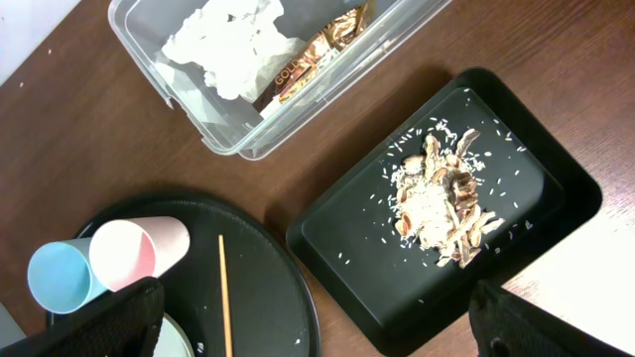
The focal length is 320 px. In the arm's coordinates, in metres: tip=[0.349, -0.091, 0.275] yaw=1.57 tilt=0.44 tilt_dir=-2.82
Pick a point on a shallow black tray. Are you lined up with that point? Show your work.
Shallow black tray: pixel (557, 188)
Spot straight below the gripper: (351, 204)
Error right in the image ≈ 0.218 m
Error up in the image ≈ 0.021 m
Image right, in the arm's axes = (cos(yaw), sin(yaw)) = (cos(1.57), sin(1.57)) = (0.001, 1.000)
Image up, in the arm's axes = (-sin(yaw), cos(yaw)) = (-1.000, 0.001)
Move = error right × image right + error up × image up = 0.218 × (0.001, 1.000) + 0.021 × (-1.000, 0.001) = (-0.021, 0.218) m
Goal = tip + move = (0.349, -0.091) + (-0.021, 0.218) = (0.328, 0.127) m
Distance to move = √((-0.021)² + 0.218²) = 0.219 m
Lined up (within 0.02 m)? 0.219 ≥ 0.02, so no
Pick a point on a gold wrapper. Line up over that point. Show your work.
Gold wrapper: pixel (317, 55)
Spot straight below the gripper: (351, 204)
Error right in the image ≈ -0.034 m
Error up in the image ≈ 0.160 m
Image right, in the arm's axes = (cos(yaw), sin(yaw)) = (cos(1.57), sin(1.57)) = (0.001, 1.000)
Image up, in the arm's axes = (-sin(yaw), cos(yaw)) = (-1.000, 0.001)
Move = error right × image right + error up × image up = -0.034 × (0.001, 1.000) + 0.160 × (-1.000, 0.001) = (-0.160, -0.034) m
Goal = tip + move = (0.349, -0.091) + (-0.160, -0.034) = (0.189, -0.125) m
Distance to move = √((-0.160)² + (-0.034)²) = 0.164 m
Lined up before moving (within 0.02 m)? 0.164 ≥ 0.02, so no
